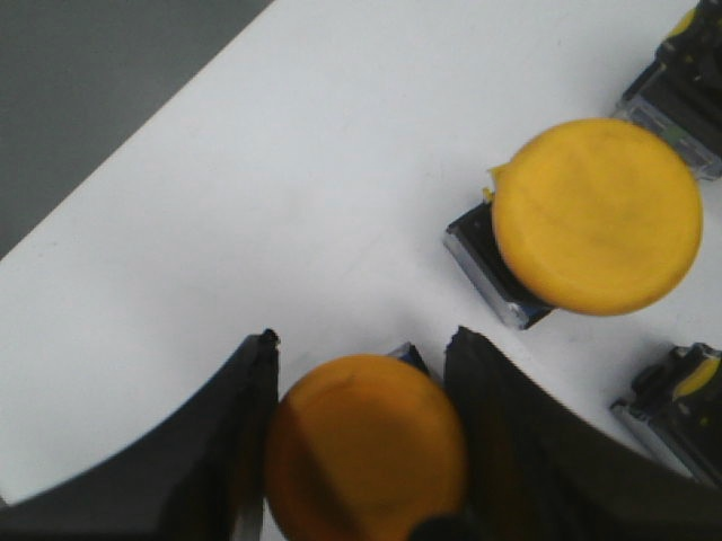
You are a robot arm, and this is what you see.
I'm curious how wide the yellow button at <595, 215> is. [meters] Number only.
0.038

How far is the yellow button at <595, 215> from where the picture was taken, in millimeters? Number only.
102

